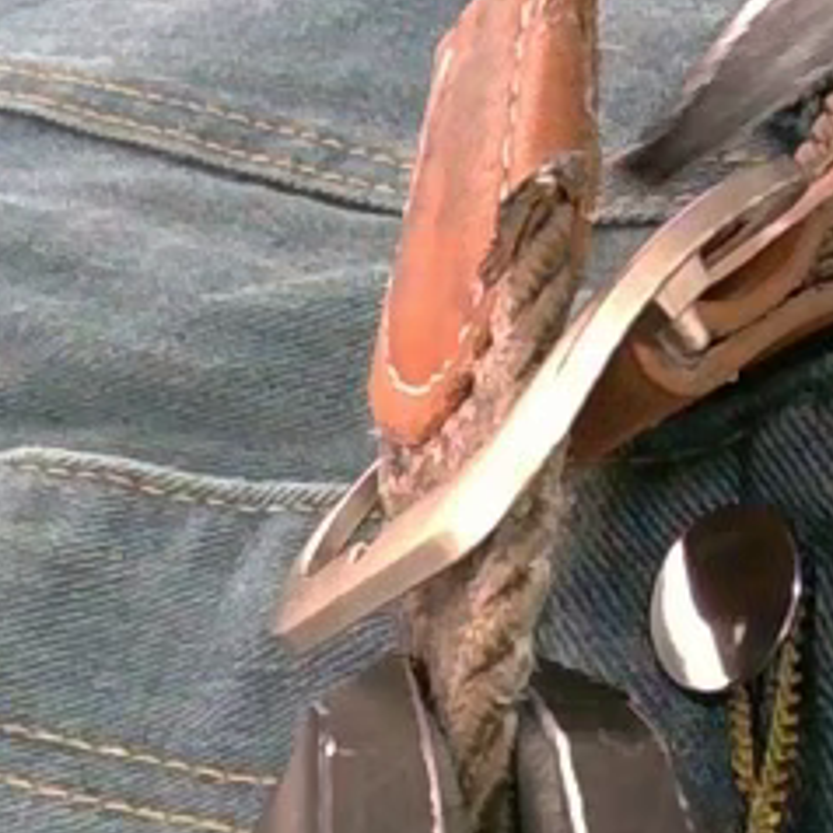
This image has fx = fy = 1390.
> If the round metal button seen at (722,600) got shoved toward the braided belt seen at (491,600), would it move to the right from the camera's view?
no
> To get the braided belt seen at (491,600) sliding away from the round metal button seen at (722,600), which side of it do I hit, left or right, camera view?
right
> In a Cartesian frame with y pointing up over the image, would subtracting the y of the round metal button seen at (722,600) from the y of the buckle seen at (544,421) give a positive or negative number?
positive
